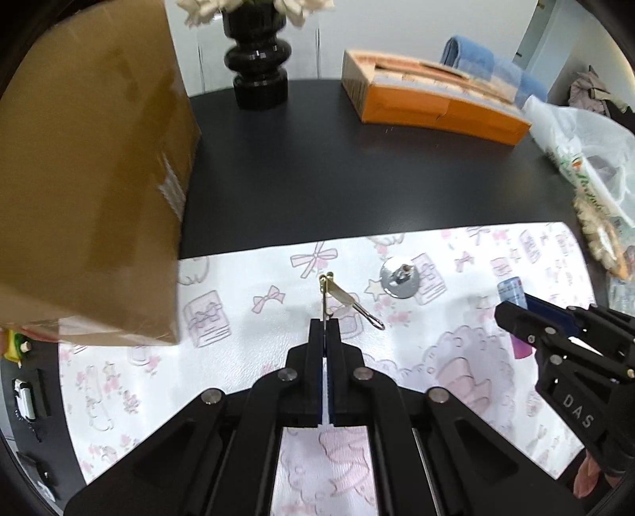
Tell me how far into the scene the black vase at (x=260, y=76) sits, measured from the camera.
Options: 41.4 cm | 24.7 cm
24.7 cm
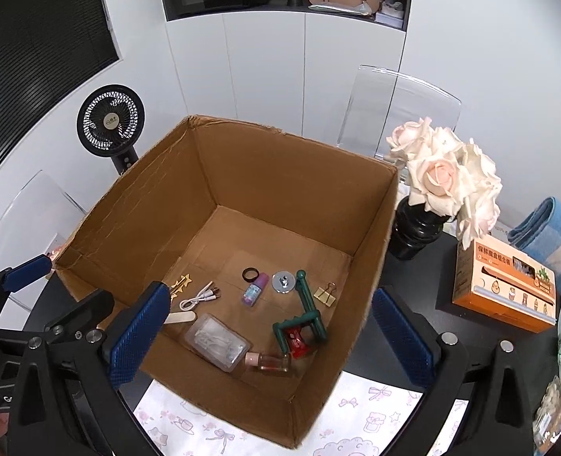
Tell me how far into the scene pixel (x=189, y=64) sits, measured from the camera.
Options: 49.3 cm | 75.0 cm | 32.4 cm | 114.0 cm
114.0 cm
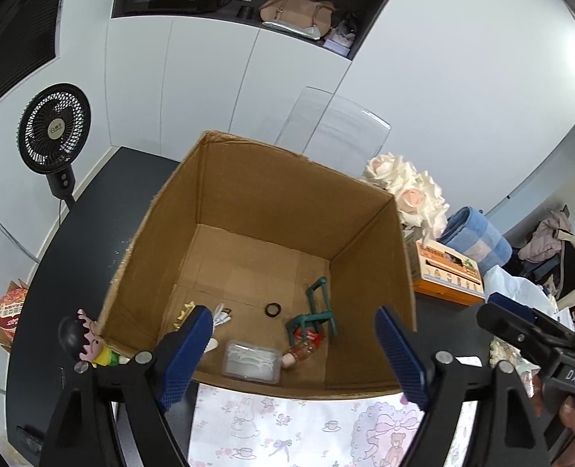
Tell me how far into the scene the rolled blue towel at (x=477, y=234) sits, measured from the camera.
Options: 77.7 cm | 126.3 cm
77.7 cm
